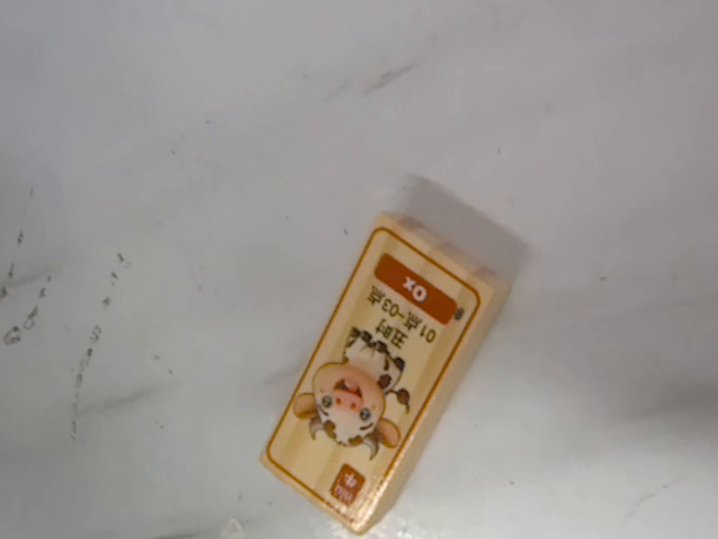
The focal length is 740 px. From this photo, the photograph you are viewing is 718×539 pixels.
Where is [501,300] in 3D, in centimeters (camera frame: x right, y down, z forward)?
(3.2, 0.6, 15.9)

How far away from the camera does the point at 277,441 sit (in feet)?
0.55

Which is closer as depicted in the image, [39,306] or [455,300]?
[455,300]

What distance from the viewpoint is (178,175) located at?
0.19 m

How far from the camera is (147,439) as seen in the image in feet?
0.65

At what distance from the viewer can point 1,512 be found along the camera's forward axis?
0.725ft

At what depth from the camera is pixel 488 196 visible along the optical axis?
0.16 m

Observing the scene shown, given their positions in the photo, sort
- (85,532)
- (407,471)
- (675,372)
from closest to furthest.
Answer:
(675,372), (407,471), (85,532)

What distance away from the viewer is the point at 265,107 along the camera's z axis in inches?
7.12

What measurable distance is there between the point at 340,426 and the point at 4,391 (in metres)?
0.10

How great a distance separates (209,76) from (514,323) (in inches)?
3.42

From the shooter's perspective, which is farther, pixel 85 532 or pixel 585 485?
pixel 85 532

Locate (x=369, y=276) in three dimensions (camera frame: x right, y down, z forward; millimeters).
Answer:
(4, 2, 157)

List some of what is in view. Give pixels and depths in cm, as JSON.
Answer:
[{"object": "ox-printed block", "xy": [386, 372], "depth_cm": 15.6}]

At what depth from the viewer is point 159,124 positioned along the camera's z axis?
7.58 inches

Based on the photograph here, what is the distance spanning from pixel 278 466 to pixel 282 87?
79mm

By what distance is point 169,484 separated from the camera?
197mm

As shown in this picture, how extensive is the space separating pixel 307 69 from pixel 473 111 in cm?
3.9
